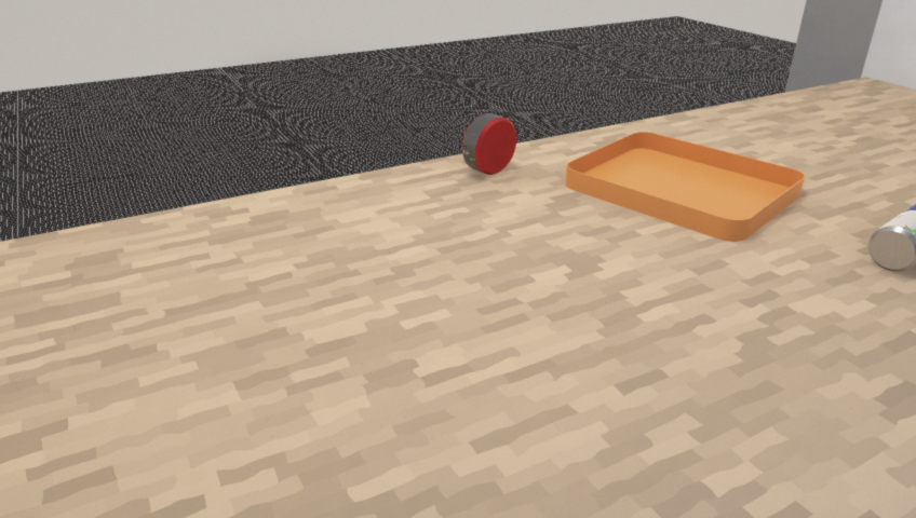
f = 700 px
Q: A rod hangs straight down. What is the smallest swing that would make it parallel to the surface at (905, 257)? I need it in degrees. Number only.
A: 0
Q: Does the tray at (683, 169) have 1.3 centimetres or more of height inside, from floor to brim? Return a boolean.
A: true
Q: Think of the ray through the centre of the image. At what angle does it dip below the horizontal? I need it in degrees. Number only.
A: 29
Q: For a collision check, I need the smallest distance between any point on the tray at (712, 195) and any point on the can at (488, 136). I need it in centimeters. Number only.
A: 8.6
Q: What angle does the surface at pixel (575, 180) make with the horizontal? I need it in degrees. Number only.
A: 90
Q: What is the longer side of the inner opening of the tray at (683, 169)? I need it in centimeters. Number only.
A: 26.3
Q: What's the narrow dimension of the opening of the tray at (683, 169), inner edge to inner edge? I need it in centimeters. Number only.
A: 21.7
